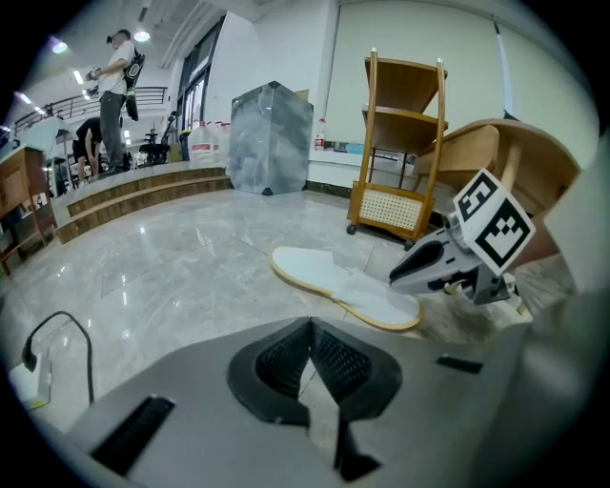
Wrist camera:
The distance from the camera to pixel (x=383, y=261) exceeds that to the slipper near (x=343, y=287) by 12.6 centimeters.
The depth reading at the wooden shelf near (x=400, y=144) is 56.3 centimeters.
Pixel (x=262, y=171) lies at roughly 92.3 centimeters from the camera.
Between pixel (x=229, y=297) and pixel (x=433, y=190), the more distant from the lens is pixel (x=433, y=190).
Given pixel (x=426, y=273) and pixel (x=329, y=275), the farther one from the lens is pixel (x=329, y=275).
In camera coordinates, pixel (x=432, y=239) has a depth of 16.8 centimeters.
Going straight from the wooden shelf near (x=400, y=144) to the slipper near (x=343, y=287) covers 77.8 centimeters.
